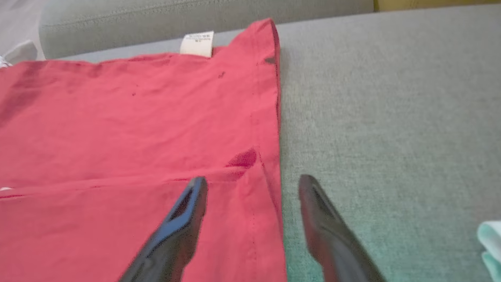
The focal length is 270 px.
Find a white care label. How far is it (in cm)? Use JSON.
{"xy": [196, 44], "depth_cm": 22.1}
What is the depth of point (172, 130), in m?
0.174
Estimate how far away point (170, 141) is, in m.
0.168
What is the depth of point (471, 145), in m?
0.137
